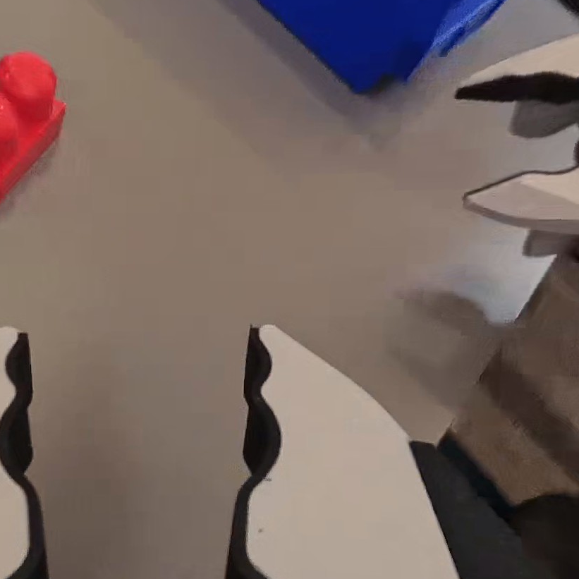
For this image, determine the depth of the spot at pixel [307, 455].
8.9 centimeters

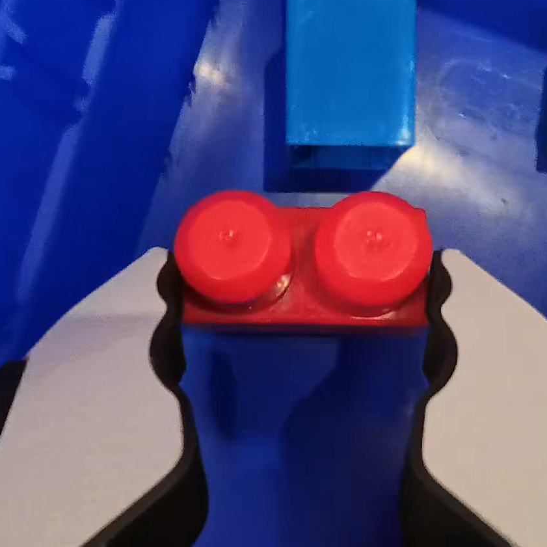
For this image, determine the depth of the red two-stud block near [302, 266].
13.1 centimeters

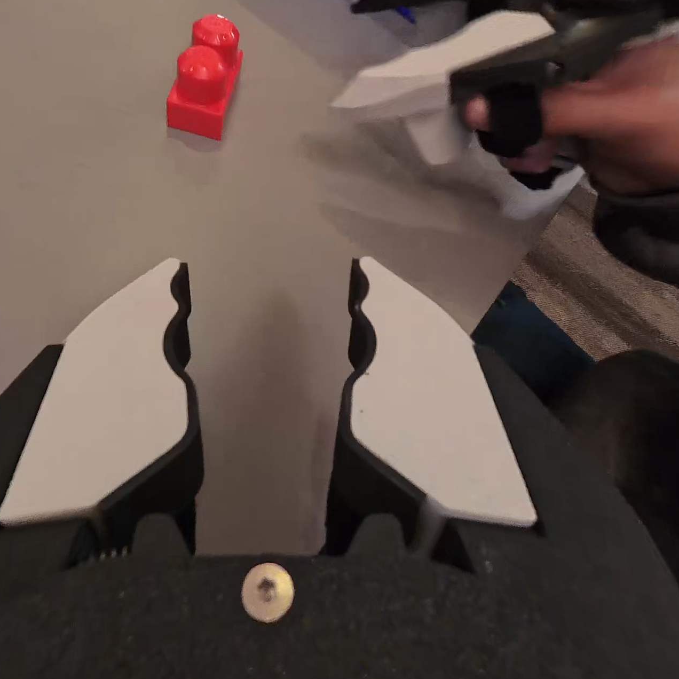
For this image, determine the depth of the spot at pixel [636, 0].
16.3 centimeters

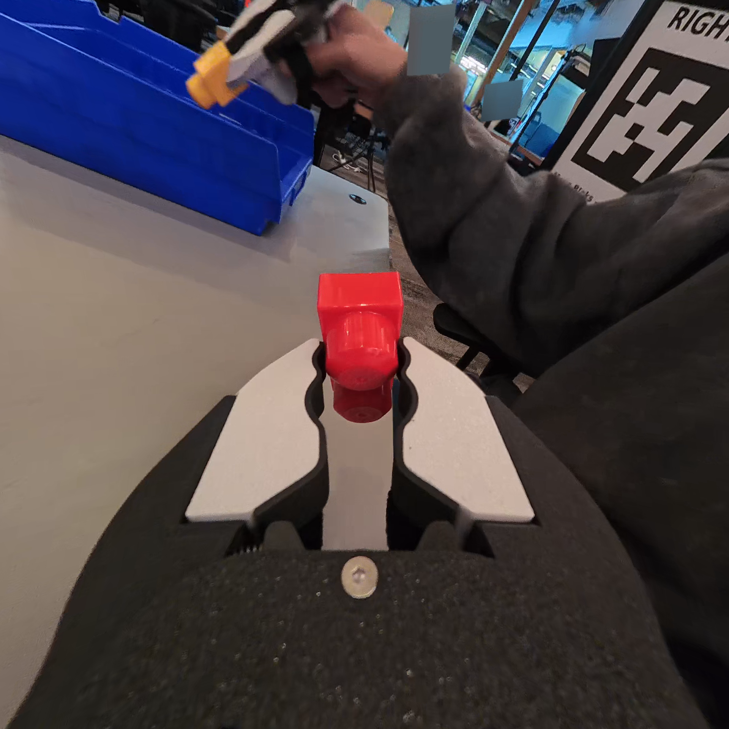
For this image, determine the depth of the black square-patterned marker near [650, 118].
46.1 centimeters

